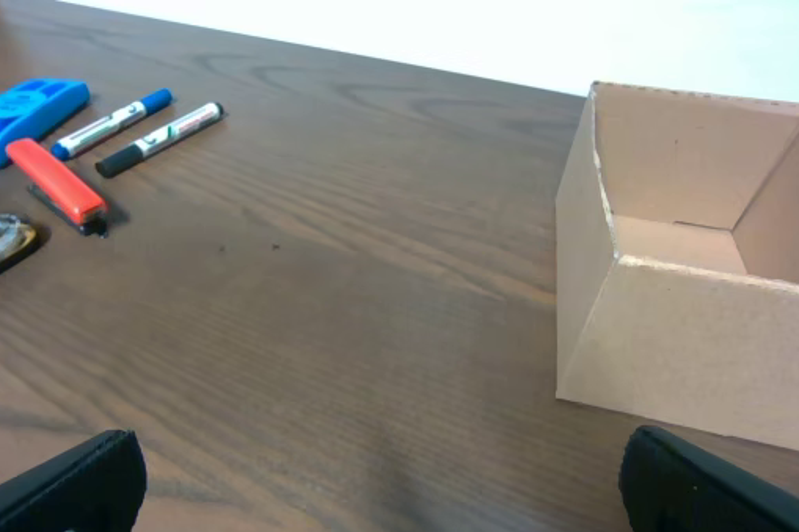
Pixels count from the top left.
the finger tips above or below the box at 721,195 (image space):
Below.
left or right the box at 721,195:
Right.
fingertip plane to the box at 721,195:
11in.
